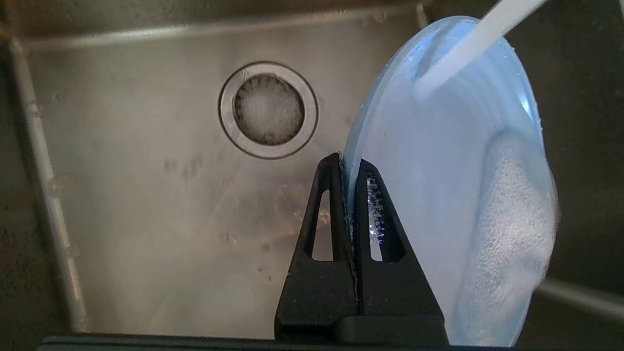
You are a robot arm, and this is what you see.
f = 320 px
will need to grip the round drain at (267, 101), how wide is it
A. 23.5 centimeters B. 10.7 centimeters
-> B
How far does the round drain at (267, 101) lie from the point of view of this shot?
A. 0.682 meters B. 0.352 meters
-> B
